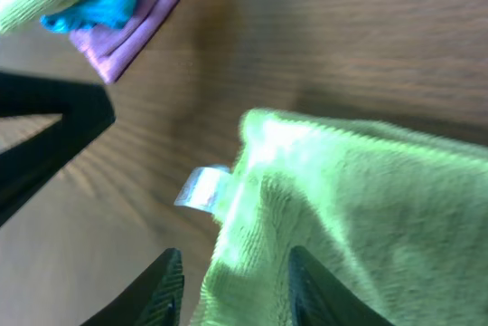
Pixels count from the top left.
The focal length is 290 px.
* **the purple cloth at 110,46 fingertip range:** 24.4 cm
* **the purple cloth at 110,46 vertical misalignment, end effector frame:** Up 5.6 cm
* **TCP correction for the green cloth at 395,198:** Right 5.4 cm, up 2.0 cm
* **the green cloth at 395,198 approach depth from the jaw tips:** 1.1 cm
